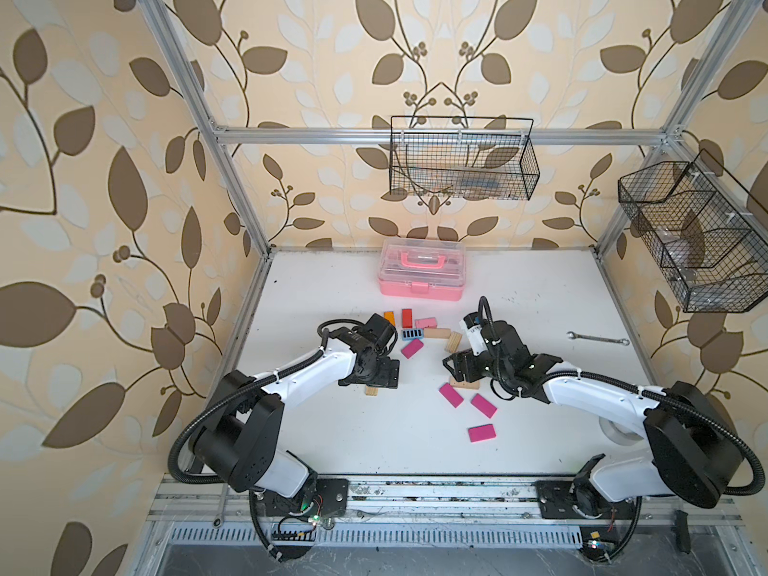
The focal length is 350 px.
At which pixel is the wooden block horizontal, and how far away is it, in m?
(434, 332), 1.016 m
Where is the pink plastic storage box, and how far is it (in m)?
(426, 269), 1.016 m
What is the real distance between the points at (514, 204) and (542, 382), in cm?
68.4
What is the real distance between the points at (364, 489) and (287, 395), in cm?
42.1
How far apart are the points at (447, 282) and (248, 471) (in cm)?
71.4
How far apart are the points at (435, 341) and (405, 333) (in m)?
0.091
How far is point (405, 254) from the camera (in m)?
1.049
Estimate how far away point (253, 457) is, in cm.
43.7
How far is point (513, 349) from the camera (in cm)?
67.4
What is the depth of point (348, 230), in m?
1.205
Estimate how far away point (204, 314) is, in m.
0.936
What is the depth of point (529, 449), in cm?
82.8
